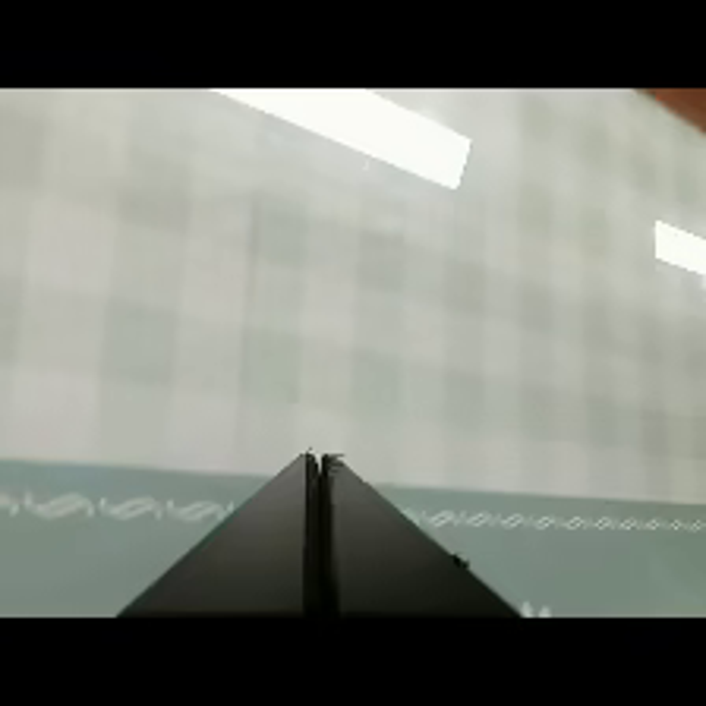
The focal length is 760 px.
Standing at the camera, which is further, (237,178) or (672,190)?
(672,190)

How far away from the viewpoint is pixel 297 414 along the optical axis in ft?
1.427

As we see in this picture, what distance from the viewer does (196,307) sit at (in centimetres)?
40.6

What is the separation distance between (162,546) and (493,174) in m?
0.369

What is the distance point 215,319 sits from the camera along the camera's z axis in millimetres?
412

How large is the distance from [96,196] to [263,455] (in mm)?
161

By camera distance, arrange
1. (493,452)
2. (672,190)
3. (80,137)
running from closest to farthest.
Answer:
1. (80,137)
2. (493,452)
3. (672,190)

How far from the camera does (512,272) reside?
0.568 meters

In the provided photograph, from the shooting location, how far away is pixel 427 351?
504mm

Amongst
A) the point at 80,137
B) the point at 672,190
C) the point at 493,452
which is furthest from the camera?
the point at 672,190

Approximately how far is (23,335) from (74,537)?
96 mm

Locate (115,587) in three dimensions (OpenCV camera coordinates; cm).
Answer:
(-10.1, 10.5, 35.8)

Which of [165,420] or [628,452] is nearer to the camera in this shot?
[165,420]

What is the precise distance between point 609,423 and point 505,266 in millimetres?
160

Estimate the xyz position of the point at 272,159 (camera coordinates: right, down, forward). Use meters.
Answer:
(-0.033, -0.123, 0.450)

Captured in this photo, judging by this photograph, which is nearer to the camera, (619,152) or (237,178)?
(237,178)

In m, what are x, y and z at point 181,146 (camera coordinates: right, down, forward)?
(-0.081, -0.120, 0.414)

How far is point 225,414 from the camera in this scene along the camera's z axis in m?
0.407

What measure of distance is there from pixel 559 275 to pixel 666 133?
25.8 centimetres

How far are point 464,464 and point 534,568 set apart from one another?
0.096 metres

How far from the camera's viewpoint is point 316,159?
18.51 inches

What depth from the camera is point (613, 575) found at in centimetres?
58.0

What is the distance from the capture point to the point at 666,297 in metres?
0.695
